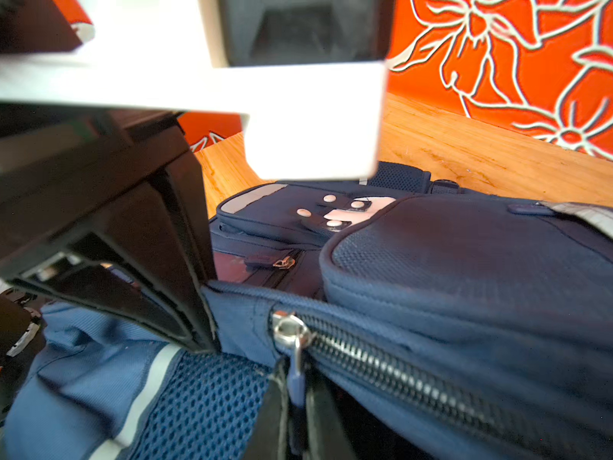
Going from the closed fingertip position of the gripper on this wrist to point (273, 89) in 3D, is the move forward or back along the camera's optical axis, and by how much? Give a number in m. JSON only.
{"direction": "back", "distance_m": 0.038}

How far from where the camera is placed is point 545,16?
37.3 cm

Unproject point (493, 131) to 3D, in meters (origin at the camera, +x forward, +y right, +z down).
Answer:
(0.451, 0.321, -0.160)

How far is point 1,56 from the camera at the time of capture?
5.8 centimetres

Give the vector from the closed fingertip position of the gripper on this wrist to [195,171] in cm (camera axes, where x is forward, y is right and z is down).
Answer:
(1.8, -4.6, -7.2)

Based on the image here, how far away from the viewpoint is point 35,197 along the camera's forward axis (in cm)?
6.7

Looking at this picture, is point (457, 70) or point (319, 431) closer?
point (319, 431)

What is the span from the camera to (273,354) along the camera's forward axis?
0.345 feet

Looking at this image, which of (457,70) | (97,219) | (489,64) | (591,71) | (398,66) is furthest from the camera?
(398,66)

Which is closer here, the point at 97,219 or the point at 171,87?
the point at 171,87

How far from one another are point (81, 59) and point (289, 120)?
0.167 feet

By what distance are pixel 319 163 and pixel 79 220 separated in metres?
0.074

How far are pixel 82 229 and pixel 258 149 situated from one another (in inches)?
2.38

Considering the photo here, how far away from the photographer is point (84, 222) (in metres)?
0.077

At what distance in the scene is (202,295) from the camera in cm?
11.8

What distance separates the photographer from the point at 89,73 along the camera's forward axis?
5.8 cm

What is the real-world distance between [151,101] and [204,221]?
0.232 ft

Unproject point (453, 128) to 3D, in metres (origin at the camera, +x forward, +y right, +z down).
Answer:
(0.476, 0.268, -0.174)

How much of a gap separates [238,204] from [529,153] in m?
0.437

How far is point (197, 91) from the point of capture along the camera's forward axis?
0.192ft

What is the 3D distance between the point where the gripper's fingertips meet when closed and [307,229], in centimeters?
16.7

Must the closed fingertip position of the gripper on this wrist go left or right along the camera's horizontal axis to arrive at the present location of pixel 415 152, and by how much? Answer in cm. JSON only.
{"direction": "right", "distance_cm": 19.0}

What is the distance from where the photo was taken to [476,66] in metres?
0.472

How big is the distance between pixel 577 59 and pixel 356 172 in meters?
0.519

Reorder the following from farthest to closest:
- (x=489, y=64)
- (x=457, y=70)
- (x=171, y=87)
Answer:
(x=457, y=70) > (x=489, y=64) > (x=171, y=87)

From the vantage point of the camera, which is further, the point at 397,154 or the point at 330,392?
the point at 397,154

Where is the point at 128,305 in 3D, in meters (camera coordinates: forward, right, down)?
(0.119, -0.084, 0.033)
